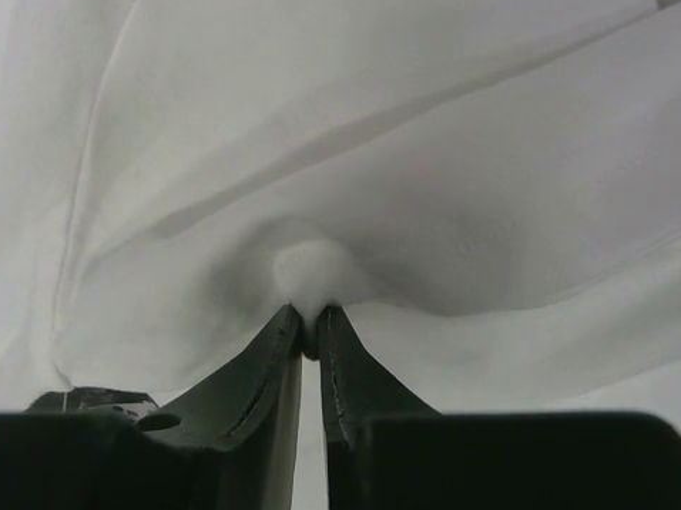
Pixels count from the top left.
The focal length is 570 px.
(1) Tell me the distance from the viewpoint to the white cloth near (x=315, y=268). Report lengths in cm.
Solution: 15.6 cm
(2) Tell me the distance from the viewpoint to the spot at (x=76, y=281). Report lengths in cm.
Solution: 17.0 cm
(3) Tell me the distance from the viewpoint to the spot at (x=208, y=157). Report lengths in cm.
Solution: 14.4 cm
